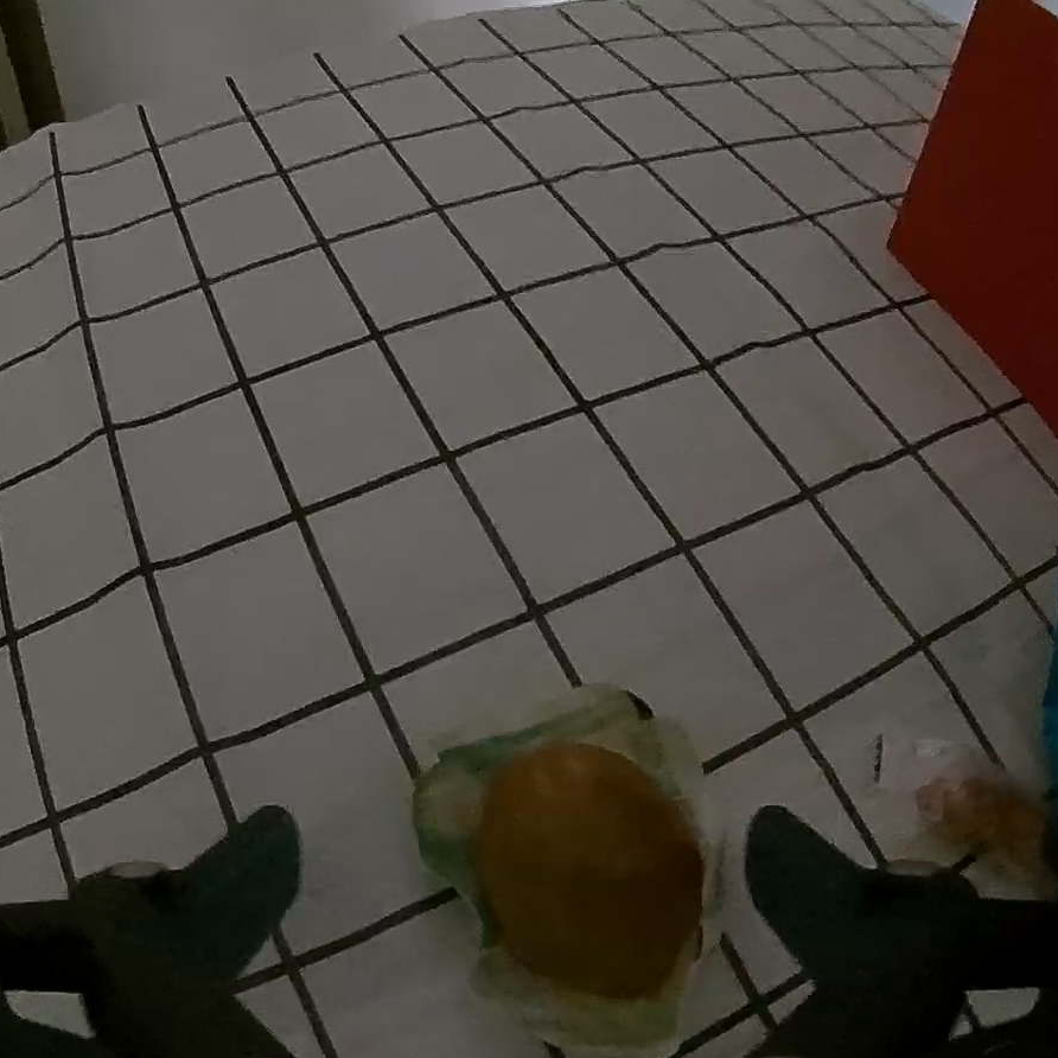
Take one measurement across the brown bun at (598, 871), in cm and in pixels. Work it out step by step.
Actual size ≈ 3.7 cm
Opposite edges: (478, 871), (702, 871)
Apparent size = 702 - 478 = 224 px
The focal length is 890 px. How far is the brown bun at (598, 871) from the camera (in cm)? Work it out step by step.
Distance from the camera = focal length × actual size / apparent size = 890 × 3.7 / 224 = 14.7 cm
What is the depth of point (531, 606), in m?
0.194
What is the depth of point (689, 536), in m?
0.204
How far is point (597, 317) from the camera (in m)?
0.238
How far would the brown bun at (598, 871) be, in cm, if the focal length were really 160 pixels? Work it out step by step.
Distance from the camera = focal length × actual size / apparent size = 160 × 3.7 / 224 = 2.6 cm
